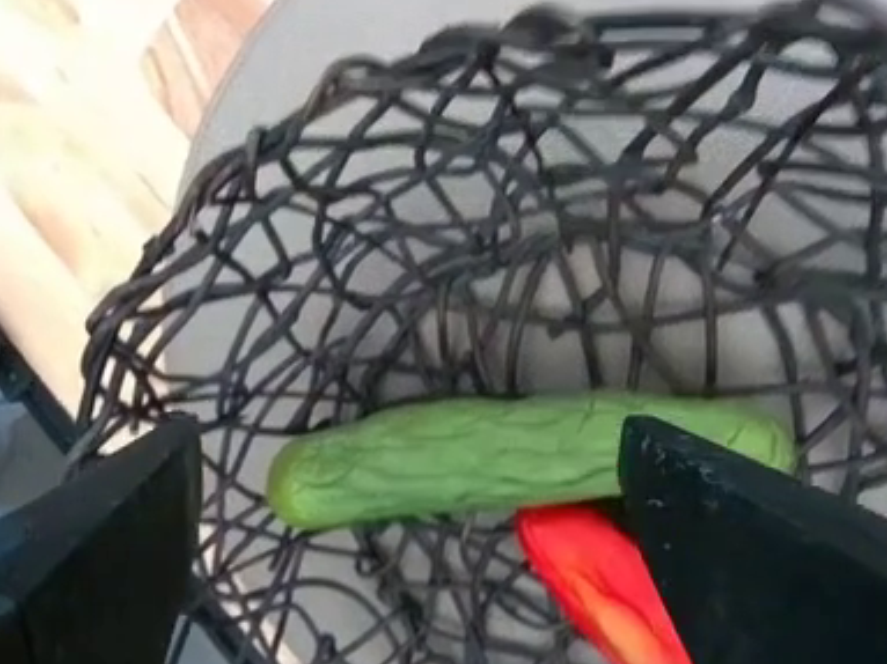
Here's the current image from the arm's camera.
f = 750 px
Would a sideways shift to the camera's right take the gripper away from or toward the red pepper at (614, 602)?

Toward.

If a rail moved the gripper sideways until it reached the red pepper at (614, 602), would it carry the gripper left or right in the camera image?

Right.

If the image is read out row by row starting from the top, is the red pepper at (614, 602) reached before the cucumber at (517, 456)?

No.

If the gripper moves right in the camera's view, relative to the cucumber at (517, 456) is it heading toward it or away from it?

Toward it.

